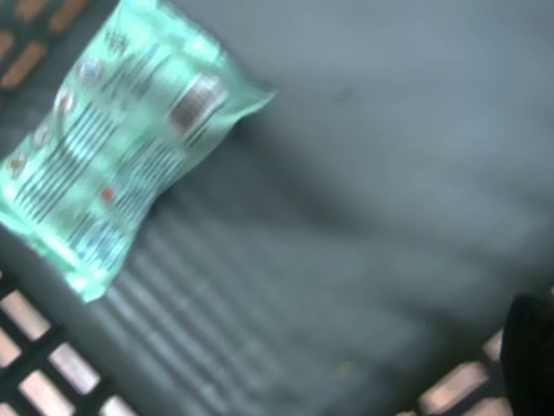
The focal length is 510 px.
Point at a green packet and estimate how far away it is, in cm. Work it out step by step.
Pixel: (153, 99)
Edge pixels: (28, 243), (206, 34)
Size in the image = √((206 - 28)² + (243 - 34)²) = 275 px
Physical size ≈ 12.8 cm
Depth = focal length · physical size / size in the image = 510 · 12.8 / 275 = 23.7 cm
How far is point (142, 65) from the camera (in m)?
0.231
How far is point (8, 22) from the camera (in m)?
0.211
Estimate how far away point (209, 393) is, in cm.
25.9
